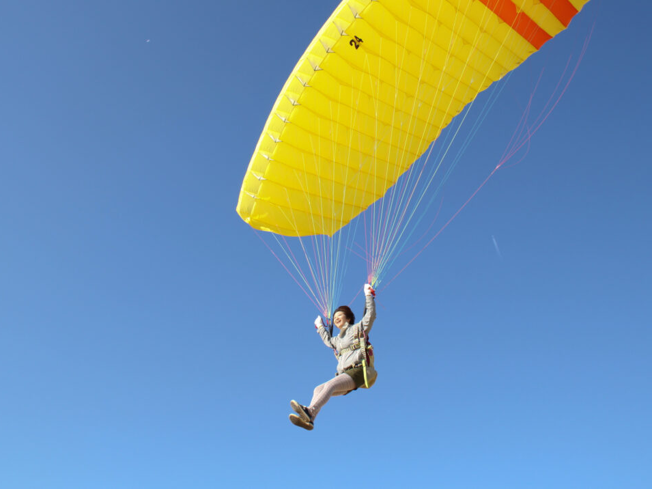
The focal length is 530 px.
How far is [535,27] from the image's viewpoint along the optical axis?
8509mm

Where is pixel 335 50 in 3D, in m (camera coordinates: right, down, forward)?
(0.13, -2.65, 7.27)

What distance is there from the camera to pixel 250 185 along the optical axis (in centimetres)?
823

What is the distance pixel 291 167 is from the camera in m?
8.18

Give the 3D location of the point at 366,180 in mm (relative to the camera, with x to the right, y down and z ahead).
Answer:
(692, -1099, 9124)

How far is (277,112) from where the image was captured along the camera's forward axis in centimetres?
771

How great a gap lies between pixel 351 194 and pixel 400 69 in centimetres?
221

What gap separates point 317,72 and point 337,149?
1396mm

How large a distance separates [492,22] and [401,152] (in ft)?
7.90

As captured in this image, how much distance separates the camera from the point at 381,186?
30.7ft

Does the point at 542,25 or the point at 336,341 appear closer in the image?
the point at 336,341

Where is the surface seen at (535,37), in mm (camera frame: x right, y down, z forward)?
(3396, -3360, 8651)

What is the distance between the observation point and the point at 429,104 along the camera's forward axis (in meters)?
8.67

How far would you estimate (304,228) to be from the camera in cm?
909

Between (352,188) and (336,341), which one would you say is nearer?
(336,341)

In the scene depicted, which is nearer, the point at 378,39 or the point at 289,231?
the point at 378,39

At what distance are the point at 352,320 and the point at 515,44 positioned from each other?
5.26m

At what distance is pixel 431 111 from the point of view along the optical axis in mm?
8761

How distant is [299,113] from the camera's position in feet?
25.2

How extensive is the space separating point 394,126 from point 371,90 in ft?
2.96

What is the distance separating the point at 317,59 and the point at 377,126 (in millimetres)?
1572
